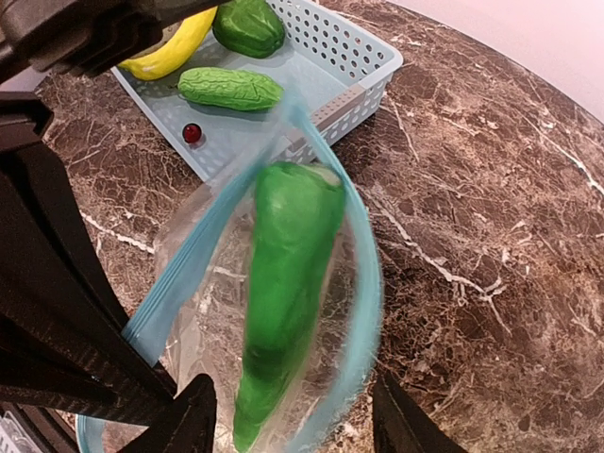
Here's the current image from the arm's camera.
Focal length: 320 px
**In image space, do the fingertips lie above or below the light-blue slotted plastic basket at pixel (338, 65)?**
below

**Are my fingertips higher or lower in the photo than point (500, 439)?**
higher

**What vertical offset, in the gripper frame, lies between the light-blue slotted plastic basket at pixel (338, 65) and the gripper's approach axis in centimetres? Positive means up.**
10.8

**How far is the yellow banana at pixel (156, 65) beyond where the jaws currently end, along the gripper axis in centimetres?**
30.3

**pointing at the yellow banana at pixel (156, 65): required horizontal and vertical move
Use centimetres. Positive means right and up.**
[-15.9, 11.8]

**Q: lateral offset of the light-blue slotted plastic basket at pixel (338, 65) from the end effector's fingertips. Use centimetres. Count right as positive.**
4.9

